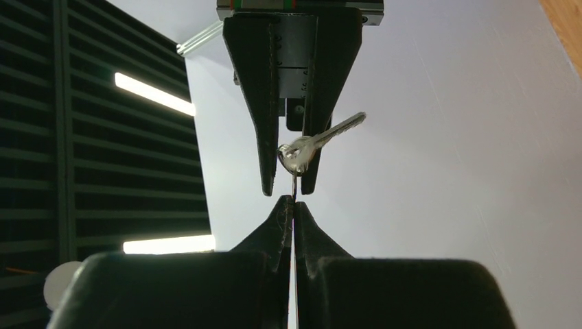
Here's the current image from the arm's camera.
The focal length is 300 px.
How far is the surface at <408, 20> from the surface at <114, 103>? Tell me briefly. Estimated: 2.39 m.
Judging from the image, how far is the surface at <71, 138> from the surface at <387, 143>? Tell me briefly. About 2.25 m.
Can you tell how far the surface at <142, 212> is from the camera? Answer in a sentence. The camera is 2.31 m from the surface at <142, 212>.
